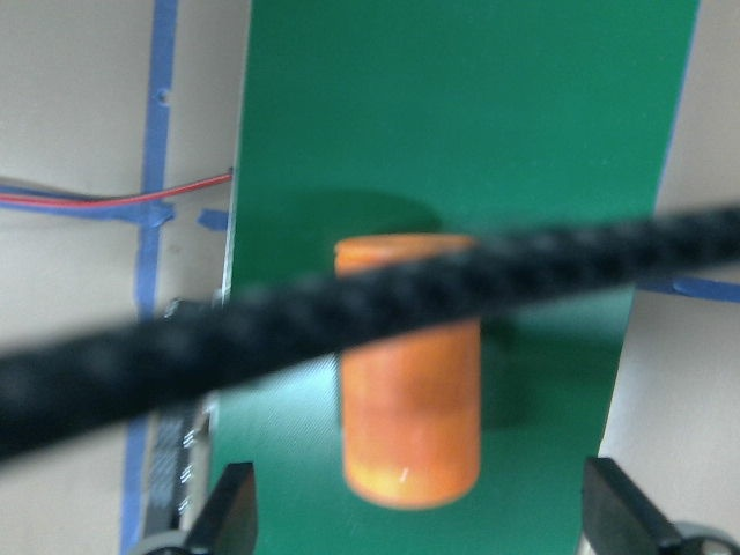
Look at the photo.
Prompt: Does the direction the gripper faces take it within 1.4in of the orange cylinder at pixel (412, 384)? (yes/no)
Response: yes

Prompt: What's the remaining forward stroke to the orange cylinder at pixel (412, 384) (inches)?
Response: 0.4in

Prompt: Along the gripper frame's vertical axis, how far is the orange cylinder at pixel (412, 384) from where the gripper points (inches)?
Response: 0.9in up

